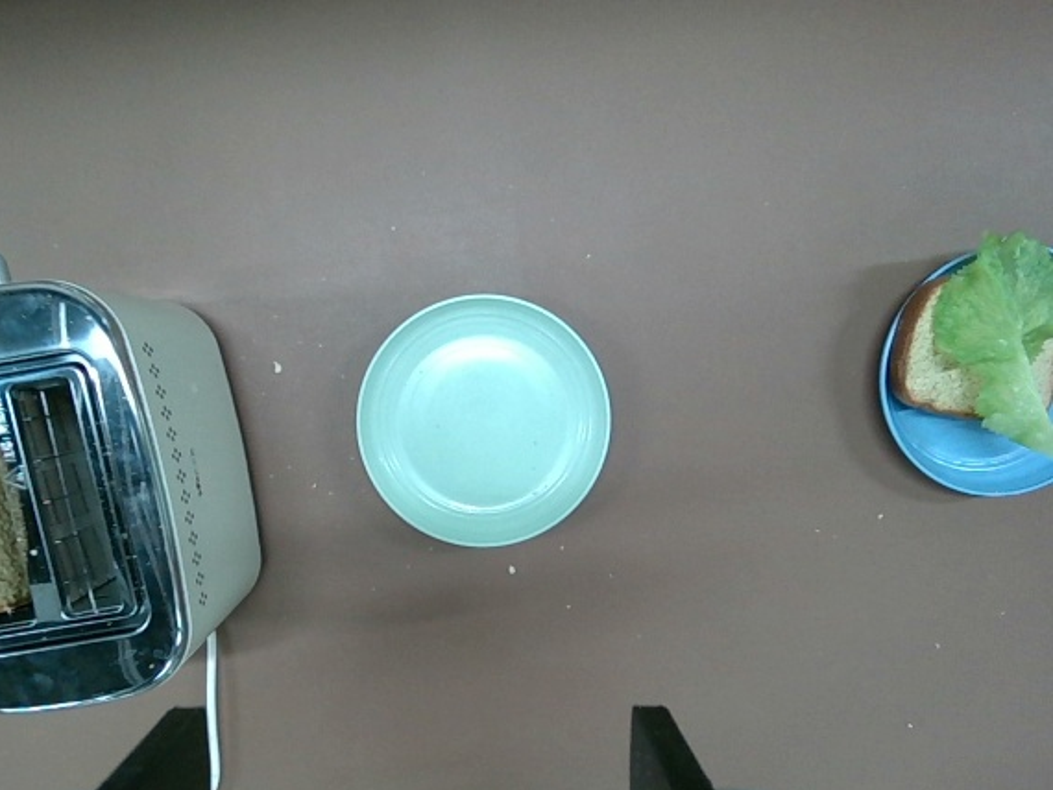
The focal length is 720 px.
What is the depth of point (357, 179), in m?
0.56
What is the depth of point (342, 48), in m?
0.55
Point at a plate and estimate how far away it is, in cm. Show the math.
Location: (484, 397)
Edge pixels: (357, 419), (610, 419)
Apparent size = 610 - 357 = 253 px
True size ~ 20.0 cm
Distance from the camera = focal length * true size / apparent size = 720 * 20.0 / 253 = 56.9 cm
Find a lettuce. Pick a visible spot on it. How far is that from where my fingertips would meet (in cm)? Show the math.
Where the fingertips would meet: at (422, 721), depth ~ 16.4 cm
Lettuce: at (992, 312), depth ~ 52.2 cm
Ahead = object depth - fingertip depth = 52.2 - 16.4 = 35.8 cm
Right of the fingertips ~ 39.7 cm
Down from the fingertips ~ -16.4 cm
Total distance = sqrt(ahead**2 + right**2 + down**2) = sqrt(35.8**2 + 39.7**2 + (-16.4)**2) = 55.9 cm
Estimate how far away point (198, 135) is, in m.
0.56
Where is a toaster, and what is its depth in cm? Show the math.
Location: (102, 395)
Edge pixels: (18, 282), (121, 696)
Apparent size = sqrt((121 - 18)**2 + (696 - 282)**2) = 427 px
True size ~ 24.7 cm
Distance from the camera = focal length * true size / apparent size = 720 * 24.7 / 427 = 41.6 cm
